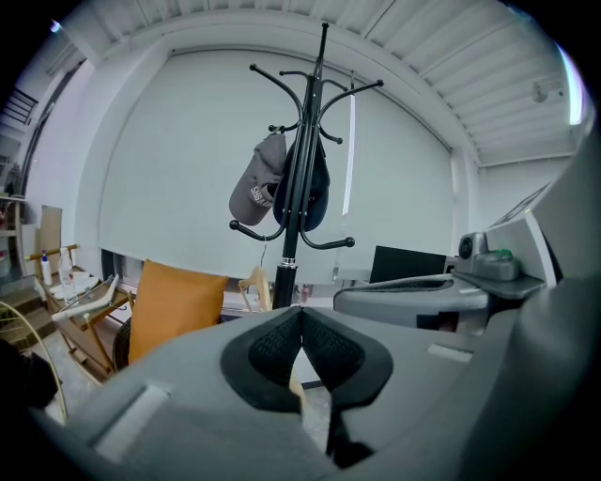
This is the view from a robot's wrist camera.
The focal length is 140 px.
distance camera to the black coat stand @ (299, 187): 33 cm
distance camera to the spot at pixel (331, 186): 84 cm
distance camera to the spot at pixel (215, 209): 69 cm
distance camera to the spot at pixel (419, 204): 108 cm
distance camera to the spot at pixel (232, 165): 69 cm
